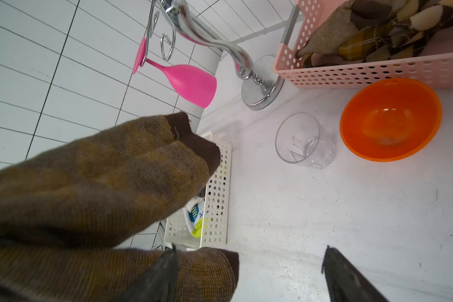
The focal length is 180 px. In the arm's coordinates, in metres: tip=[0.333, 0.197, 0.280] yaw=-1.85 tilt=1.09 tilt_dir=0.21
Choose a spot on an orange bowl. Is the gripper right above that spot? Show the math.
Orange bowl: at (389, 118)
Spot straight below the gripper: (368, 251)
Gap right in the image ~ 0.073 m
Gap up in the image ~ 0.172 m
Image right, in the arm's axes = (cos(yaw), sin(yaw)) = (cos(-1.85), sin(-1.85)) = (-0.276, -0.961)
Image up, in the arm's axes = (-sin(yaw), cos(yaw)) = (0.961, -0.276)
Move = gap right * image right + gap up * image up = 0.073 * (-0.276, -0.961) + 0.172 * (0.961, -0.276) = (0.145, -0.118) m
Goal = tip + move = (0.333, 0.197) + (0.145, -0.118) = (0.478, 0.079) m
Distance to move = sqrt(0.145**2 + (-0.118)**2) = 0.187 m
Lined up (within 0.02 m)? 0.187 >= 0.02, so no
